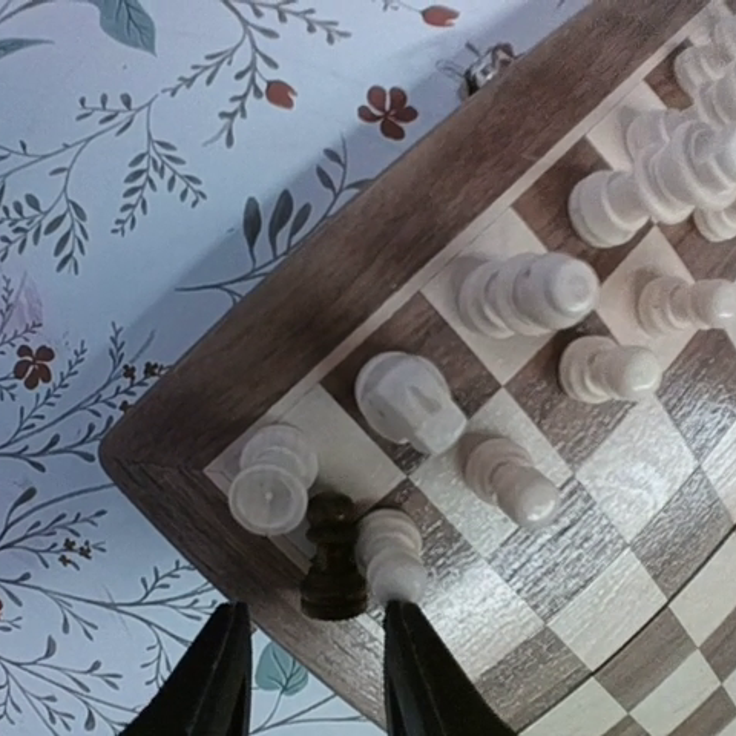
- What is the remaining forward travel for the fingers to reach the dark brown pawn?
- Approx. 1.0 cm
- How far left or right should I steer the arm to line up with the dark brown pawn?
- Right: 0.3 cm
